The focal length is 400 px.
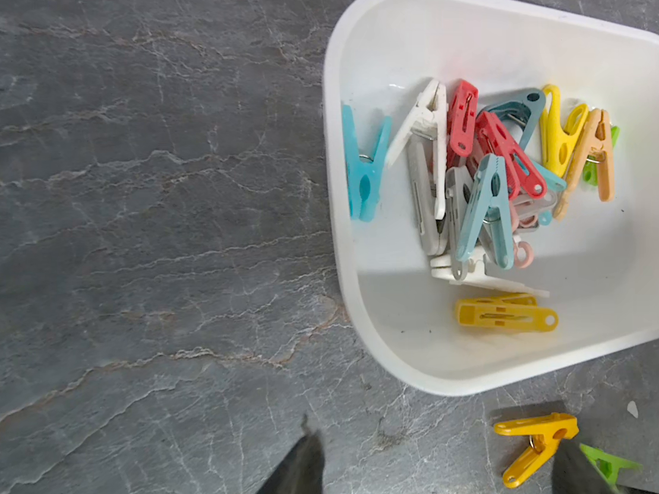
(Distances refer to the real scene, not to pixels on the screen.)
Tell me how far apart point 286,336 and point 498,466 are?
0.138 meters

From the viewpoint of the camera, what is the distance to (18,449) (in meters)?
0.183

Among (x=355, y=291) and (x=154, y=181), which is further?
(x=154, y=181)

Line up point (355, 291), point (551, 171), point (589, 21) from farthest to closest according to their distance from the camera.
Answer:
point (551, 171) → point (589, 21) → point (355, 291)

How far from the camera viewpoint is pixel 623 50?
0.198m

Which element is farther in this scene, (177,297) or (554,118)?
(554,118)

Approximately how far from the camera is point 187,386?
0.636 ft

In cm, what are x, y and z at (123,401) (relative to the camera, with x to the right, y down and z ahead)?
(-7.8, 5.8, 19.0)

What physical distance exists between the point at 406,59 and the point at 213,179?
0.111 metres

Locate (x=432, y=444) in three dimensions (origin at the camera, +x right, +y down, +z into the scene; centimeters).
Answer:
(5.6, 9.9, 20.9)

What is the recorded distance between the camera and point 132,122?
20.1cm

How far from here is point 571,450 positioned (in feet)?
0.245

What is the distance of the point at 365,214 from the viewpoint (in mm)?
204

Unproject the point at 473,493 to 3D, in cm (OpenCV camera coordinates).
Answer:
(7.9, 12.7, 21.1)

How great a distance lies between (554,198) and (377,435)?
0.160 metres

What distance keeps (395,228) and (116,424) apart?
142 mm

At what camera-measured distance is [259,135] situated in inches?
8.29

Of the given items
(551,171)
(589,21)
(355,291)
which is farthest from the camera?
(551,171)

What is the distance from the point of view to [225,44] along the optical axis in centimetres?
21.2

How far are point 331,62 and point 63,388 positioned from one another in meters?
0.156

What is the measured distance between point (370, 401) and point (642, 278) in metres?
0.196

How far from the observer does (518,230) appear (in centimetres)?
22.7
